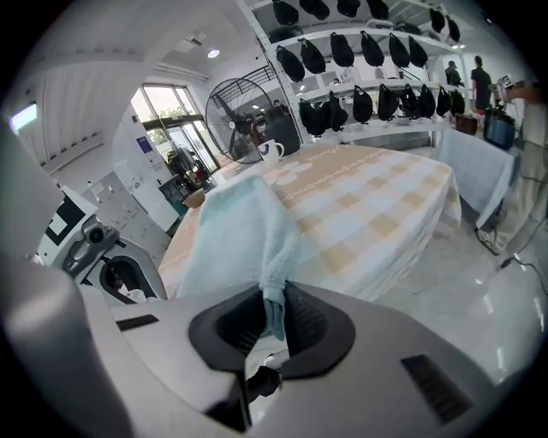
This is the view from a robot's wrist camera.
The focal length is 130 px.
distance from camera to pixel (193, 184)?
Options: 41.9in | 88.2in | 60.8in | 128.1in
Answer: 128.1in
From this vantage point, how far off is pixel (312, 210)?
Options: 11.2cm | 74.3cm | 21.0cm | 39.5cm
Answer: 21.0cm
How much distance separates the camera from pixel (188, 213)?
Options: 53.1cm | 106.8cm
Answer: 53.1cm
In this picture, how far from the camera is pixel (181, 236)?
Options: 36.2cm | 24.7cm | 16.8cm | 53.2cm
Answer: 36.2cm
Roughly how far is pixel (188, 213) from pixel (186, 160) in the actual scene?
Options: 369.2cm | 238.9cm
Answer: 369.2cm
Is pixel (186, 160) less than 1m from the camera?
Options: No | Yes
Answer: No
